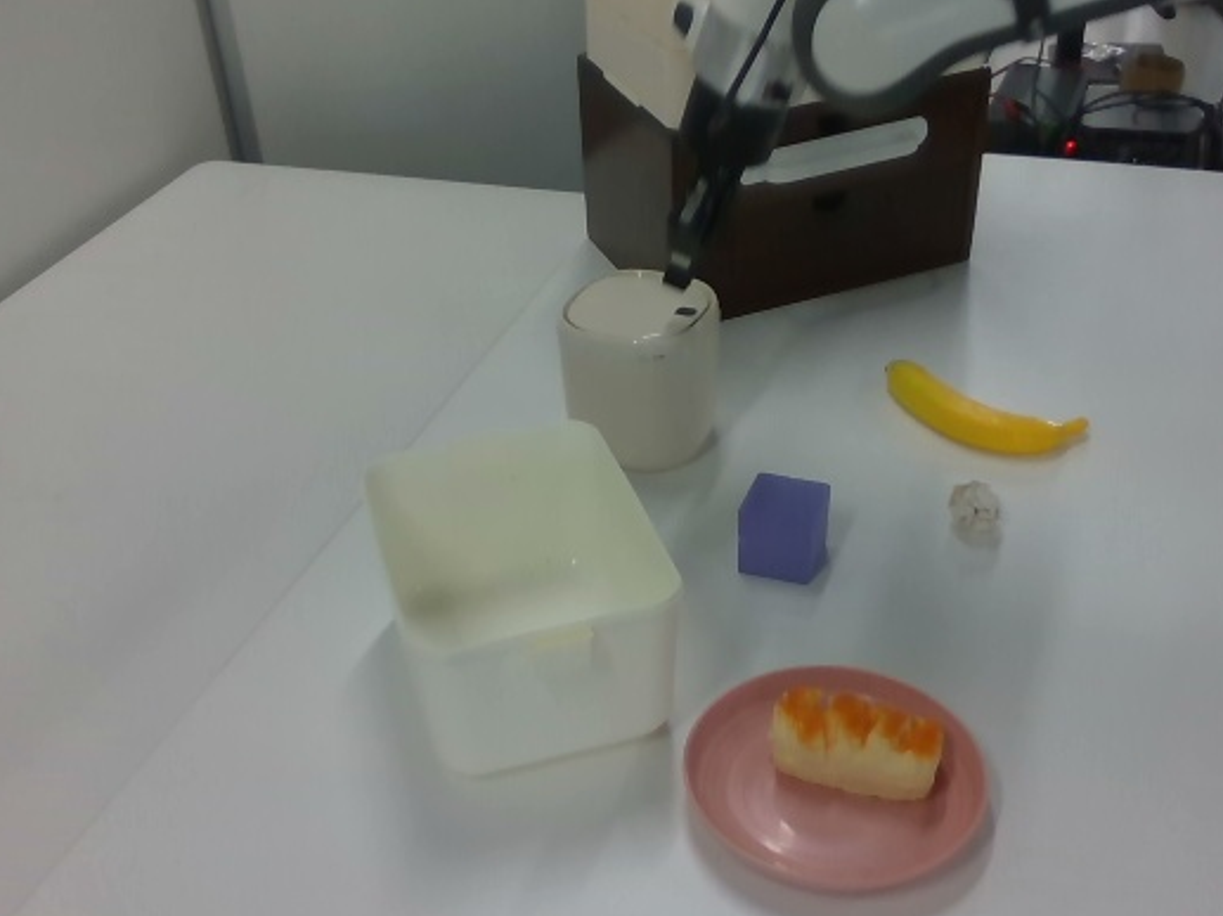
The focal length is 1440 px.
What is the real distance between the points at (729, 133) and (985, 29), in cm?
23.3
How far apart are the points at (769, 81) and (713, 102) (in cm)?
4.8
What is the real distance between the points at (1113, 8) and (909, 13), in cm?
11.9
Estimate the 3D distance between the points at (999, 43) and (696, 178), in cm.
27.3
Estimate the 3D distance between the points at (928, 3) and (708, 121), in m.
0.22
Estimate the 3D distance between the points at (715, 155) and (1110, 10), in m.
0.31
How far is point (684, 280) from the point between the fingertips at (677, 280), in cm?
1.3
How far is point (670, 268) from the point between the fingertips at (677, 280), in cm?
2.3
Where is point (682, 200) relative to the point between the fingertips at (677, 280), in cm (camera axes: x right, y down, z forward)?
-0.1, -5.3, -6.3
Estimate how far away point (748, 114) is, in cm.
106.8
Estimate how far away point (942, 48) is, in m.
0.90
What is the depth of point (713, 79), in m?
1.05
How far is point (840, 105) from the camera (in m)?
0.95
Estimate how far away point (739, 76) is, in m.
1.04
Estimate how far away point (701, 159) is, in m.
1.10
